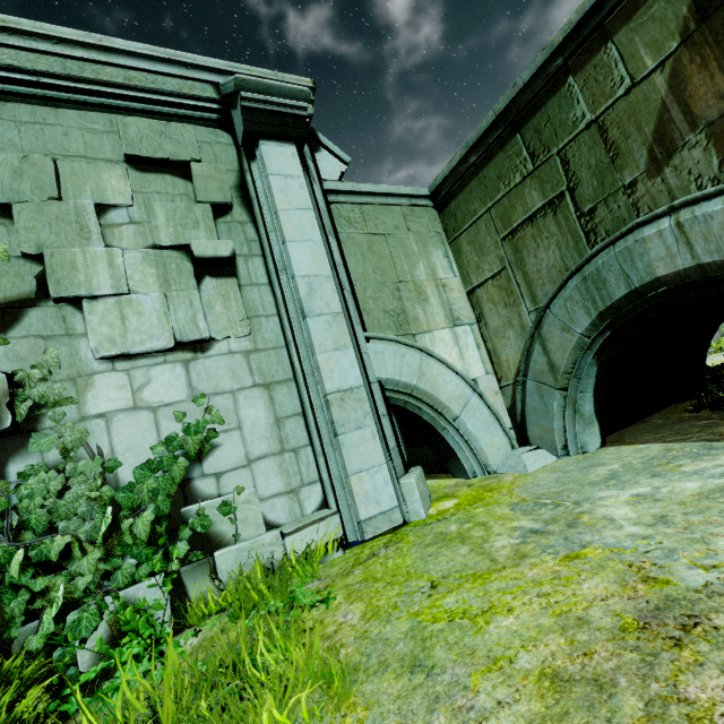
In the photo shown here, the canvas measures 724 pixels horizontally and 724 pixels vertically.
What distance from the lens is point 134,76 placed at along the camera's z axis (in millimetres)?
4203

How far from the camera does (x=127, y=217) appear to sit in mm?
3957

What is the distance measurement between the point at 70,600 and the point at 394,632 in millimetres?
2531

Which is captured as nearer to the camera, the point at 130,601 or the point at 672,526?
the point at 672,526

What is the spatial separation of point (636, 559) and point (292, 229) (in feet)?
14.1

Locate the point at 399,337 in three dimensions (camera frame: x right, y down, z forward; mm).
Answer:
(545, -350, 5207)

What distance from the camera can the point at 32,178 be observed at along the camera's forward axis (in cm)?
362

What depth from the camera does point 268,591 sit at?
295cm

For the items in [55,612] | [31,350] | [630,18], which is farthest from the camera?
[630,18]

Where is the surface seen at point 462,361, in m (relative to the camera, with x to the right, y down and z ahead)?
(1.59, -0.01, 5.75)

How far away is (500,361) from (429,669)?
4714mm

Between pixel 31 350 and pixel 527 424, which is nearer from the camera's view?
pixel 31 350

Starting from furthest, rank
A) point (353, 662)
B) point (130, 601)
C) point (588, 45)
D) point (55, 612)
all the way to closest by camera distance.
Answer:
point (588, 45) > point (130, 601) > point (55, 612) > point (353, 662)

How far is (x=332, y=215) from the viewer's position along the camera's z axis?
5.32 m

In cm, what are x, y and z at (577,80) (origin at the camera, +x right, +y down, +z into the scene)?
(248, -323, 416)

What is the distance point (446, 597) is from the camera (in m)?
2.31

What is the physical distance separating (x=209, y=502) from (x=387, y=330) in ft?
10.4

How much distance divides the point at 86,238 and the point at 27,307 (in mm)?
867

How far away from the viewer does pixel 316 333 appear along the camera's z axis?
4074 millimetres

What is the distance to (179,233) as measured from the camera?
4016 mm

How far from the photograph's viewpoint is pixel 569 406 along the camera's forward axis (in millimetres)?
4867

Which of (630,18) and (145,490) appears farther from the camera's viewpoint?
(630,18)

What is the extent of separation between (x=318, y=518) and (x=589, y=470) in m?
3.07
